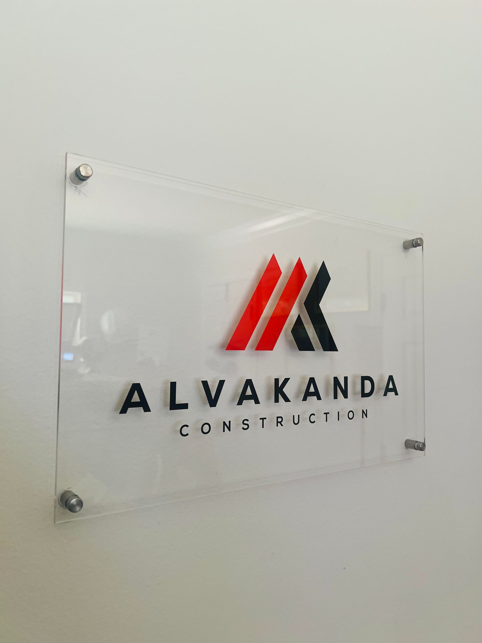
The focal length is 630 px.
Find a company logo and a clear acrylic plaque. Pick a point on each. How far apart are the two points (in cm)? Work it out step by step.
Company logo: pixel (285, 311), depth ~ 82.2 cm
Clear acrylic plaque: pixel (233, 331), depth ~ 78.3 cm
Offset in the image plane ~ 7.3 cm
Depth offset = 82.2 - 78.3 = 3.9 cm
Distance = sqrt(offset in the image plane**2 + depth offset**2) = sqrt(7.3**2 + 3.9**2) = 8.3 cm
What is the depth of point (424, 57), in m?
1.041
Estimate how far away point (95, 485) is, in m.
0.685
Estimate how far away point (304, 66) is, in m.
0.889
